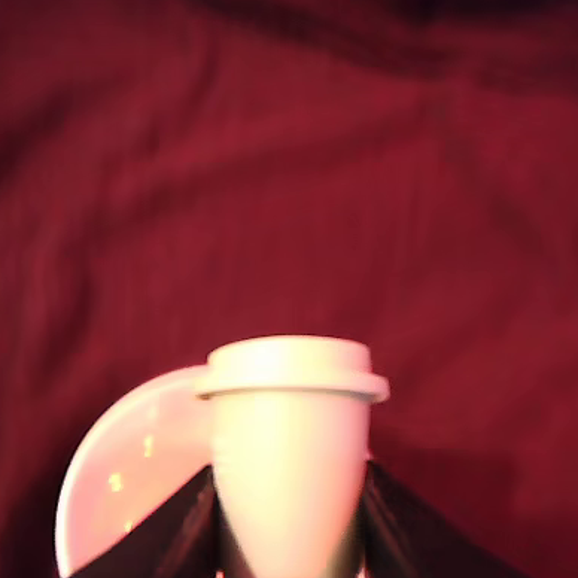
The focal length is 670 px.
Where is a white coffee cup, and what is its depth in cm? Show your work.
Location: (292, 397)
Edges: (281, 337), (330, 569)
Apparent size = √((330 - 281)² + (569 - 337)²) = 237 px
Actual size ≈ 3.7 cm
Distance = focal length · actual size / apparent size = 670 · 3.7 / 237 = 10.5 cm
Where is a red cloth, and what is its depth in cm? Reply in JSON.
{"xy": [64, 183], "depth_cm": 30.3}
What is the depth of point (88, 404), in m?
0.254
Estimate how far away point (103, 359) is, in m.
0.265
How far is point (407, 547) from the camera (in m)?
0.092
